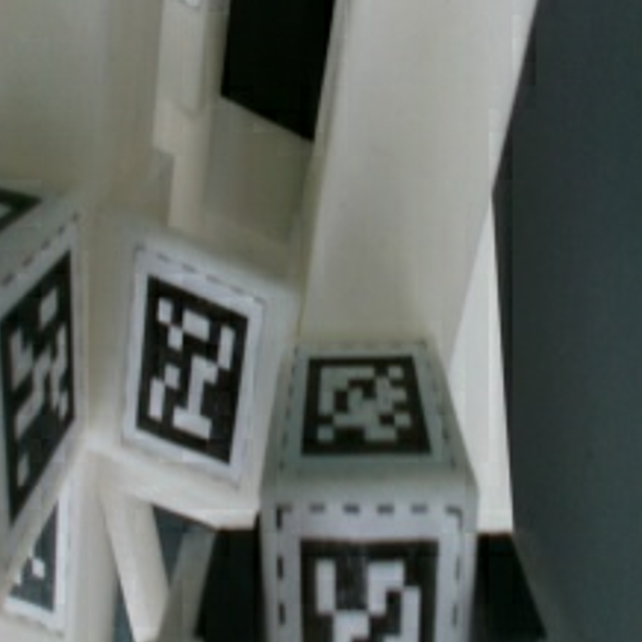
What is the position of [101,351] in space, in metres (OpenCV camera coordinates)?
(-0.049, 0.004, 0.104)

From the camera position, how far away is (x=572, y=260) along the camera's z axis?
0.194m

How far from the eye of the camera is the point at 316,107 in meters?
0.181

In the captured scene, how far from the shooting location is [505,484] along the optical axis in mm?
157

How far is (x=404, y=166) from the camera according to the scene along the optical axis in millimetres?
92

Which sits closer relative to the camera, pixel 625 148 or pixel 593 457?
pixel 625 148

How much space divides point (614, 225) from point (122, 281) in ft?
0.614

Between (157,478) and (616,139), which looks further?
(616,139)

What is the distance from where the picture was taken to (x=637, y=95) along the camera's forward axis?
0.589ft

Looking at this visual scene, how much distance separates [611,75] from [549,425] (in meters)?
0.087

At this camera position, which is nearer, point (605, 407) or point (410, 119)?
point (410, 119)

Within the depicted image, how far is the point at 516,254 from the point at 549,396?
0.139 ft

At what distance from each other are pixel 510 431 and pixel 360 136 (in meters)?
0.150

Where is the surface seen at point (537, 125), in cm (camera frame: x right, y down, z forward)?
(8.5, -4.3, 18.2)

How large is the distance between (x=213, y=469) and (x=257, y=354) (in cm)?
1.9

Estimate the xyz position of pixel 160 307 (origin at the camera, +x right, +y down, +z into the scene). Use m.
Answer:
(-0.035, -0.002, 0.102)

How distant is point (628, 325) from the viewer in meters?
0.200

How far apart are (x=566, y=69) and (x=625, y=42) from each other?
0.074 feet

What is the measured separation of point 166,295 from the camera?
0.102 meters

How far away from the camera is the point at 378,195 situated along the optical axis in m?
0.094

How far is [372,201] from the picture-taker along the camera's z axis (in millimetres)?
94

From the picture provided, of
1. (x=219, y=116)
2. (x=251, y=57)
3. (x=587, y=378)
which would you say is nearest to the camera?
(x=219, y=116)

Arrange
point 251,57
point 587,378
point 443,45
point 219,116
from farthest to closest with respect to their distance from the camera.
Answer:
point 587,378 → point 251,57 → point 219,116 → point 443,45
